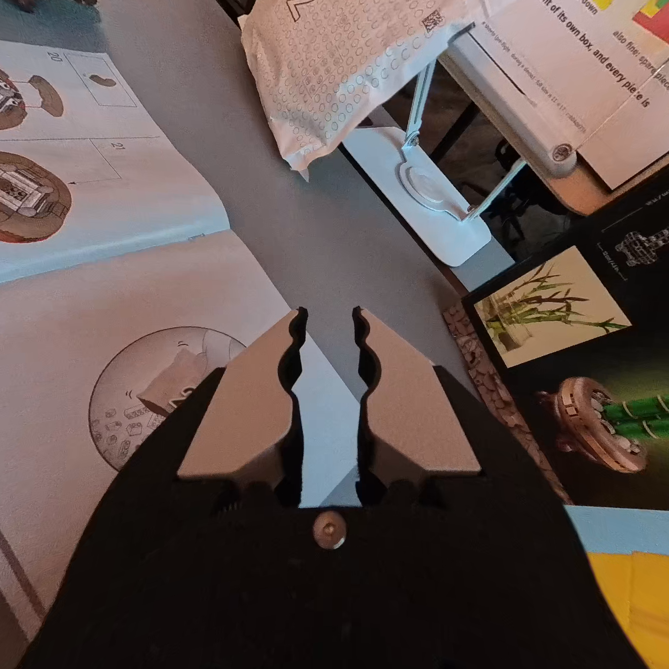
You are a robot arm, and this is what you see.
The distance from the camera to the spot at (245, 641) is 0.04 m.
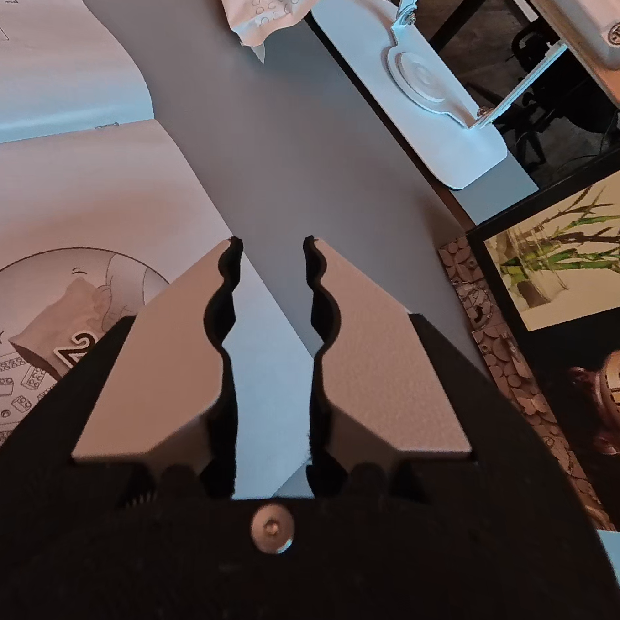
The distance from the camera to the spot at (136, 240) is 0.17 m.
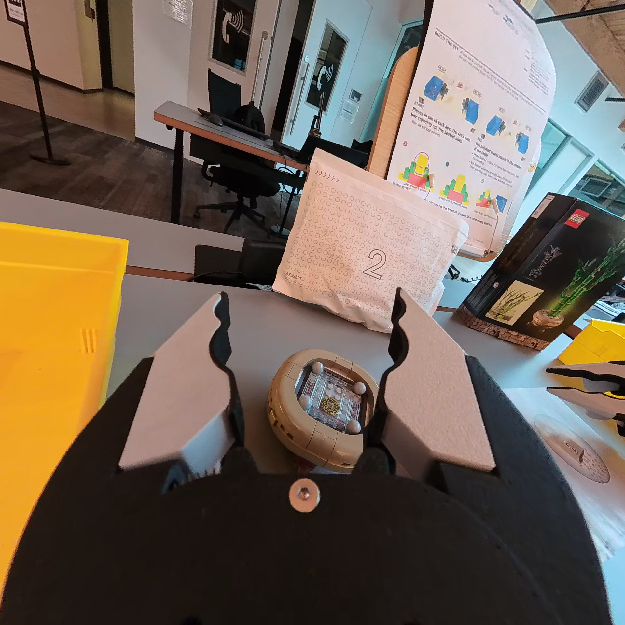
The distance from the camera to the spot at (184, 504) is 0.05 m.
